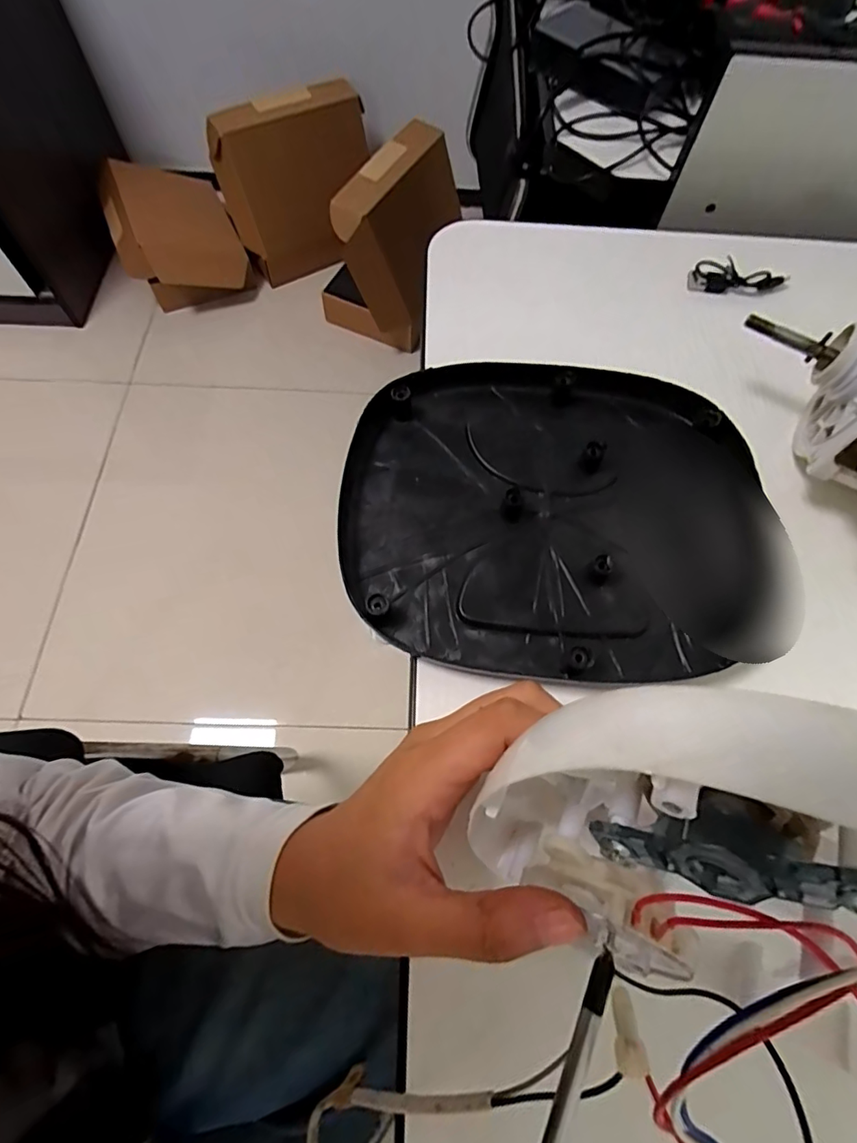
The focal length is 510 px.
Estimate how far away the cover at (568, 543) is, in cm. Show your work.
Endpoints: (336, 535), (788, 537)
True size ~ 24.6 cm
Apparent size = sqrt((788 - 336)**2 + (537 - 535)**2) = 452 px
Depth = focal length * true size / apparent size = 510 * 24.6 / 452 = 27.8 cm
